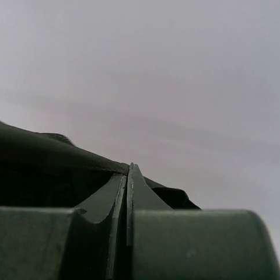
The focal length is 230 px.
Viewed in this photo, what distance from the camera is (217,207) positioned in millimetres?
657

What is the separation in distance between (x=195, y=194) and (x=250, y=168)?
6.57 inches

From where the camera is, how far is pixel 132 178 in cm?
11.3

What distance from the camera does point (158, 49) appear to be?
521mm

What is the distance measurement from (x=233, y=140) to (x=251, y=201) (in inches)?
7.82

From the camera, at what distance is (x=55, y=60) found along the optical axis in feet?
1.957

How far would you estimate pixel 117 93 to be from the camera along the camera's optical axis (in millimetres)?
589

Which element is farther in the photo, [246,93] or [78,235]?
[246,93]

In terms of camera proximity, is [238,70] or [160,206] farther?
[238,70]

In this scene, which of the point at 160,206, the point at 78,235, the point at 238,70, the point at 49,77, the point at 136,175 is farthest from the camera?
the point at 49,77

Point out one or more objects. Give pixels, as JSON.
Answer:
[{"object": "black cloth", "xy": [10, 157]}]

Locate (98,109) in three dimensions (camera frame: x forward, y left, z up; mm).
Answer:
(621, 113, 83)

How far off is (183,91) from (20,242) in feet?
1.761

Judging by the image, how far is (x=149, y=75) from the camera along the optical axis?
547 mm

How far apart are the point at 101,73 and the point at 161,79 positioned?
0.504ft

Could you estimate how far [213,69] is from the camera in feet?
1.649

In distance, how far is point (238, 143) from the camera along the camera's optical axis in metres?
0.563

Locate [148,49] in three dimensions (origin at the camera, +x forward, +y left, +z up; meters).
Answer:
(0.527, -0.018, 0.207)
